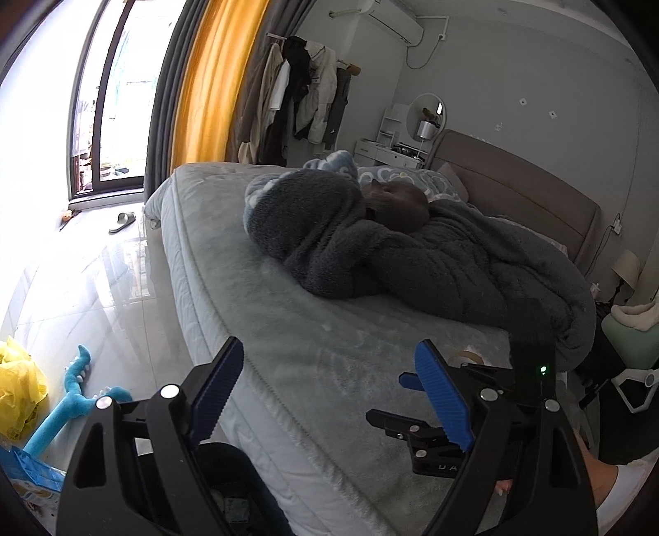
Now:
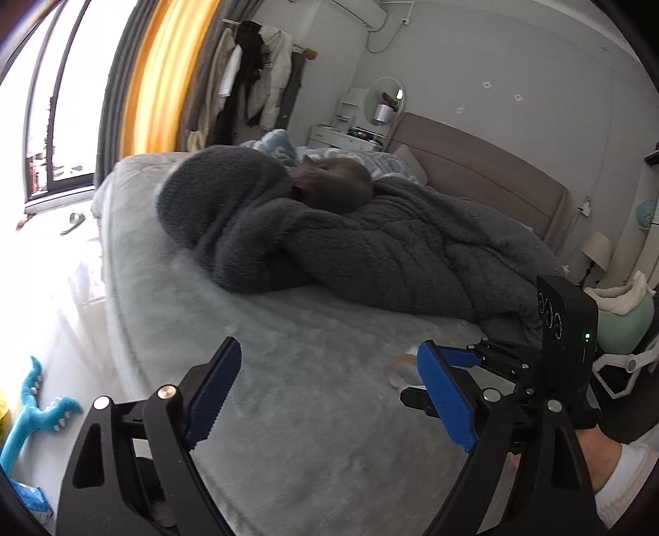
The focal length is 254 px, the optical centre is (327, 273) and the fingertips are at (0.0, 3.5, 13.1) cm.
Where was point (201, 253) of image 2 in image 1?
[293, 262]
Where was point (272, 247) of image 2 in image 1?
[359, 261]
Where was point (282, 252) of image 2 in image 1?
[363, 265]
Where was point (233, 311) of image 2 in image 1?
[325, 313]
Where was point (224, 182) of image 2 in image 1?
[317, 202]
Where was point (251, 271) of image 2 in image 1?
[341, 280]
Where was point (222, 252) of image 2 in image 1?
[317, 262]
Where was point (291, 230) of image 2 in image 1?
[377, 248]
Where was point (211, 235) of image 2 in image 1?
[304, 247]
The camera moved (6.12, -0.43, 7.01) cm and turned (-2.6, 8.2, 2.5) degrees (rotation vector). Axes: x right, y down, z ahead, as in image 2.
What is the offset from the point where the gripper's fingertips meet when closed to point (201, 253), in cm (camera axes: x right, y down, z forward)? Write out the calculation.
Same point in image 1: (293, 262)
Lens distortion: too large to triangulate
Depth by eye ≈ 31.3 cm
Right of the camera ≈ -17.1 cm
Down from the camera ≈ -2.7 cm
From the fingertips = (right, down, depth) - fingertips = (-17.1, -2.7, 31.3) - (0.0, 3.5, 13.1) = (-17.1, -6.2, 18.2) cm
Between the fingers? no
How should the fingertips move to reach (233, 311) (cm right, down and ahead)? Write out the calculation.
Same point in image 1: (325, 313)
Lens distortion: too large to triangulate
Depth by eye ≈ 29.0 cm
Right of the camera ≈ -11.4 cm
Down from the camera ≈ 4.6 cm
From the fingertips = (right, down, depth) - fingertips = (-11.4, 4.6, 29.0) - (0.0, 3.5, 13.1) = (-11.4, 1.1, 15.9) cm
Between the fingers? no
